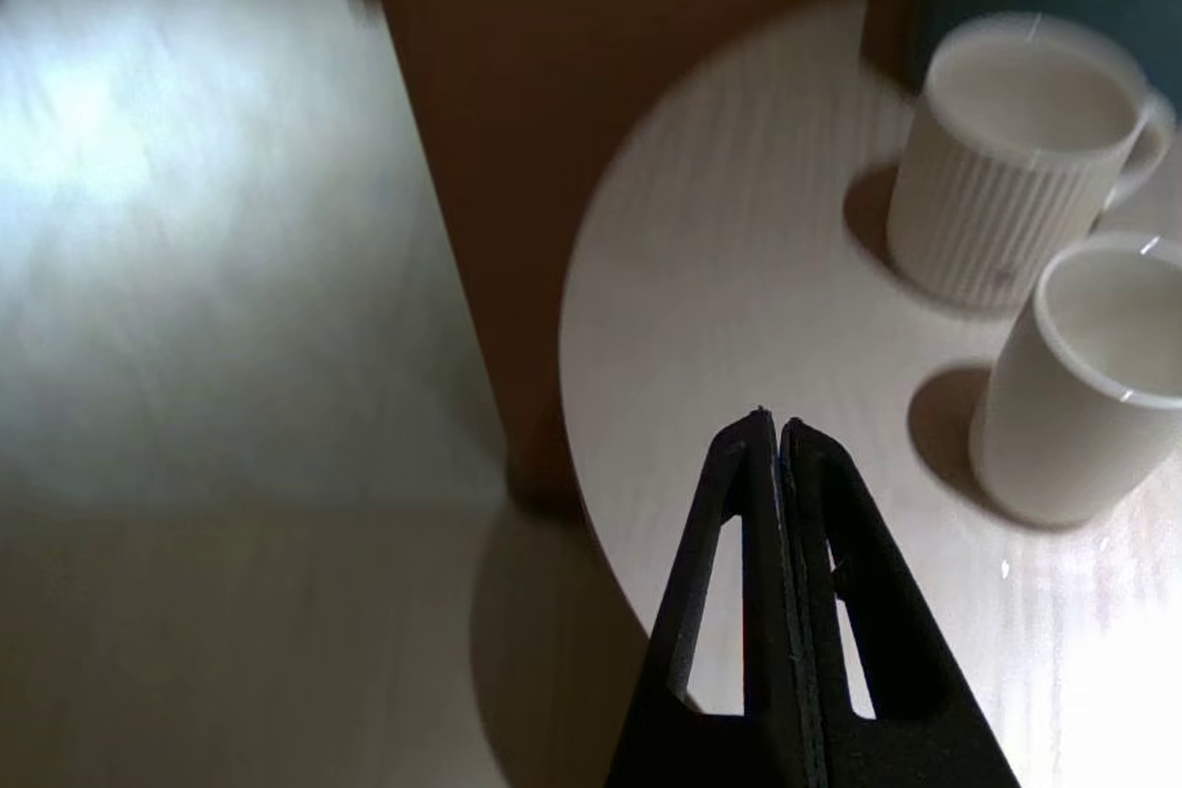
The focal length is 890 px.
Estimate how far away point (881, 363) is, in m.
0.416
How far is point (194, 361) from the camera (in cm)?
126.6
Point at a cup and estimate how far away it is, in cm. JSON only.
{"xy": [1106, 383], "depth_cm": 29.5}
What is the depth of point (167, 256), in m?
1.354
